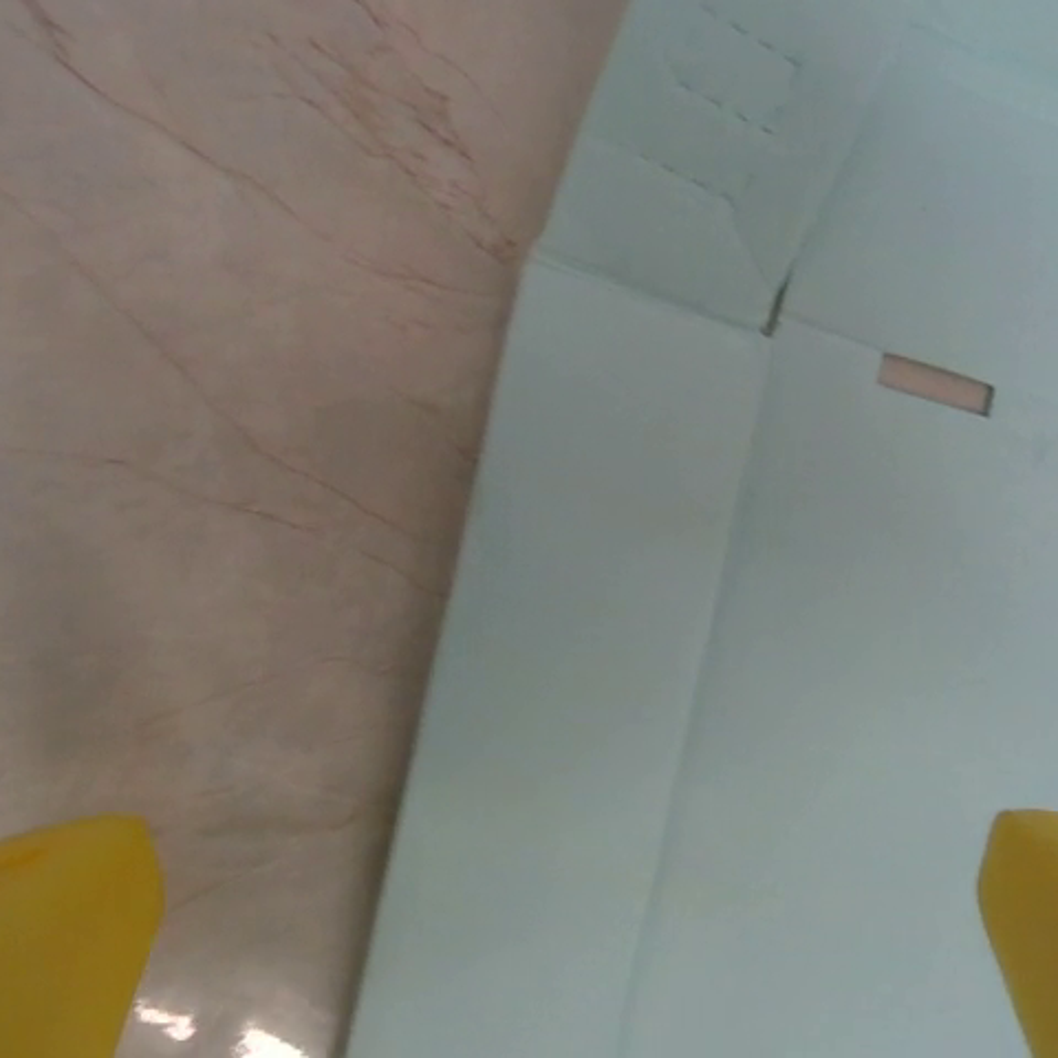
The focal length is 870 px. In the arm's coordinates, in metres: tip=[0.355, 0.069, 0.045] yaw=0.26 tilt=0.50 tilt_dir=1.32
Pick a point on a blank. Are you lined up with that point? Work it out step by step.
Blank: pixel (860, 662)
Spot straight below the gripper: (516, 785)
Gap right in the picture ≈ 0.053 m
Gap up in the picture ≈ 0.015 m
Picture right, in the arm's axes = (cos(yaw), sin(yaw)) = (cos(0.26), sin(0.26)) = (0.966, 0.257)
Picture up, in the arm's axes = (-sin(yaw), cos(yaw)) = (-0.257, 0.966)
Move = gap right × picture right + gap up × picture up = 0.053 × (0.966, 0.257) + 0.015 × (-0.257, 0.966) = (0.047, 0.028) m
Target = tip + move = (0.355, 0.069) + (0.047, 0.028) = (0.402, 0.097) m
Length of the move = √(0.047² + 0.028²) = 0.055 m
Lined up (within 0.02 m)? 0.055 ≥ 0.02, so no
